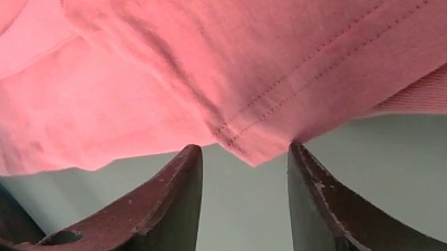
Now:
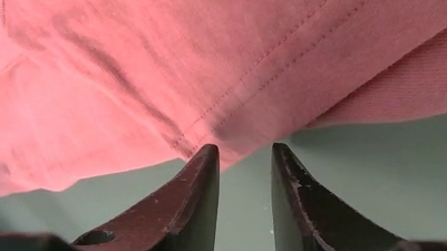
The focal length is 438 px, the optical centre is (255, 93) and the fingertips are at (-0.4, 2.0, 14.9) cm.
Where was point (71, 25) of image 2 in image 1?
[129, 7]
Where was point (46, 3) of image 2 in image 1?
out of view
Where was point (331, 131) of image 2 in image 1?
[386, 120]
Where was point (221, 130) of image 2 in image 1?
[267, 120]
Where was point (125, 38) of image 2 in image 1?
[181, 23]
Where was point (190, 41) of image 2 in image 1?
[249, 28]
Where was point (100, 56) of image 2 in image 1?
[154, 39]
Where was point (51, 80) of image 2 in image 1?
[100, 61]
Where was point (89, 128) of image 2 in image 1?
[132, 110]
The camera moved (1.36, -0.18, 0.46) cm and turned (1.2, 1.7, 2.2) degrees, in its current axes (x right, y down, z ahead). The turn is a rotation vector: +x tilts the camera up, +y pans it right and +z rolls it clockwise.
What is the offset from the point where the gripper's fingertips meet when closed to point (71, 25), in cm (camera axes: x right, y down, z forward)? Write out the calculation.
Match in image 1: (129, 7)
Lens distortion: small
With the camera's turn undone = (129, 7) rotated by (-1.2, -1.7, -2.2) degrees = (112, 21)
Disparity in x = 112 - 71 = 41 px
Pixels from centre = 112 - 255 = -143 px
Depth = (focal length × move right - pixels from centre × move ahead) / disparity = (438 × 1.36 - (-143) × 0.46) / 41 = (595.68 - (-65.78)) / 41 = 661.46 / 41 = 16.1 cm
Right of the camera = (x - centre x) × depth / focal length = (71 - 255) × 16.1 / 438 = -6.8 cm
Down from the camera = (y - centre y) × depth / focal length = (25 - 93) × 16.1 / 438 = -2.5 cm
From the fingertips = (right, down, depth) - fingertips = (-6.8, -2.5, 16.1) - (-0.4, 2.0, 14.9) = (-6.4, -4.5, 1.2) cm
Between the fingers? no
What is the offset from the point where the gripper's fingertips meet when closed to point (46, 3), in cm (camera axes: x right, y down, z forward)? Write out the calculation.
Match in image 1: out of view, so can't triangulate
Depth ≈ 15.3 cm
Right of the camera = (x - centre x) × depth / focal length = (46 - 255) × 15.3 / 438 = -7.3 cm
Down from the camera = (y - centre y) × depth / focal length = (3 - 93) × 15.3 / 438 = -3.1 cm
From the fingertips = (right, down, depth) - fingertips = (-7.3, -3.1, 15.3) - (-0.4, 2.0, 14.9) = (-6.9, -5.1, 0.4) cm
Between the fingers? no
